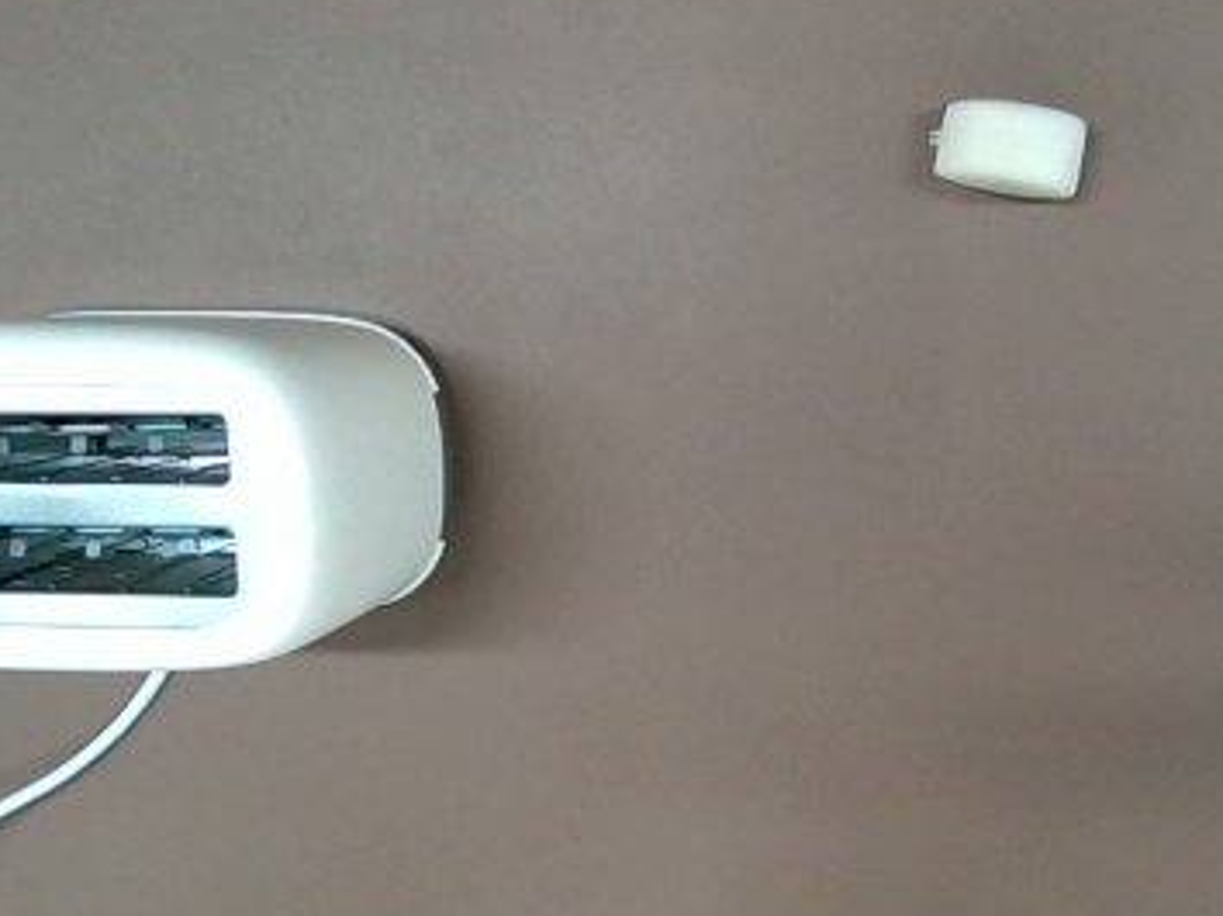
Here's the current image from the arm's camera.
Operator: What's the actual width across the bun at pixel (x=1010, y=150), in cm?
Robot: 3.9 cm
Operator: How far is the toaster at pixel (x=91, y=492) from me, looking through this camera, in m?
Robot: 0.510 m
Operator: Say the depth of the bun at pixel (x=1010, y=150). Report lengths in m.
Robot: 0.575 m
